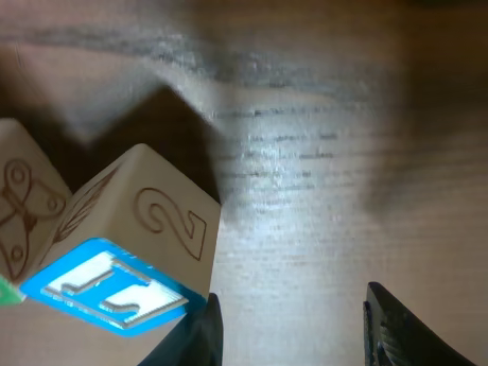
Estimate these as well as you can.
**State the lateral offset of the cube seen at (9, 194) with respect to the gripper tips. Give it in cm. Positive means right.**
-6.0

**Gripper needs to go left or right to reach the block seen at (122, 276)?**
left

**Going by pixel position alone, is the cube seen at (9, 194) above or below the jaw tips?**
above

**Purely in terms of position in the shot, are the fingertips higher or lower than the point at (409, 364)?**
higher

